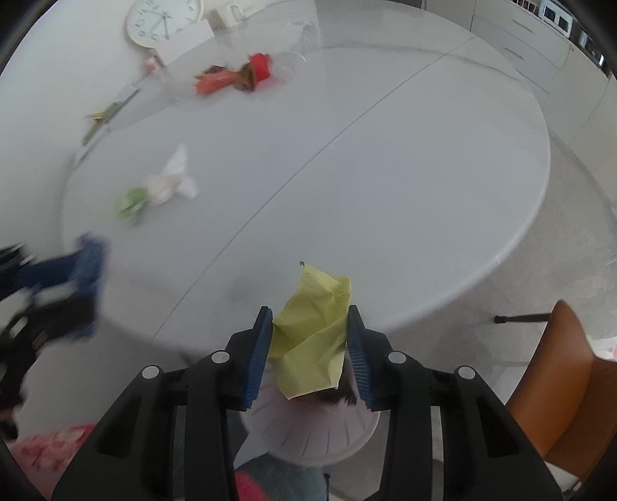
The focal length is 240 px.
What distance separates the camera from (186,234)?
22.5cm

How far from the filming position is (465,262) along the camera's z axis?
0.172 m

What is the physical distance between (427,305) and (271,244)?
141 mm

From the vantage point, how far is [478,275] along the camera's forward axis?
0.166 meters

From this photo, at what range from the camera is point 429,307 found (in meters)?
0.168

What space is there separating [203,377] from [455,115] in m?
0.349

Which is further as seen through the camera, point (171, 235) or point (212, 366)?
point (171, 235)

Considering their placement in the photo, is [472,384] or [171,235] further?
[171,235]

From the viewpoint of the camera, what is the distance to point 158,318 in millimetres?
201

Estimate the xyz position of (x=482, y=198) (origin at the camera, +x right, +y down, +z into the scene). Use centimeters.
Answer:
(17.4, -5.5, 18.5)

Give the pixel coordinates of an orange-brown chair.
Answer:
[571,389]

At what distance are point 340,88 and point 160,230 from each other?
28.9 cm

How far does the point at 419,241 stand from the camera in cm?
18.4

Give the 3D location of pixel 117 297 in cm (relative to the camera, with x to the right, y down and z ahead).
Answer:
(-23.5, 5.4, 21.8)

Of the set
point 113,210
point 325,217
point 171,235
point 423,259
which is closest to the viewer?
point 423,259

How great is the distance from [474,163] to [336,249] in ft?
0.602

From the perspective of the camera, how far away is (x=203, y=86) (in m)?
0.299

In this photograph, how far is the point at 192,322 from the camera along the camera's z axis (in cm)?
19.4
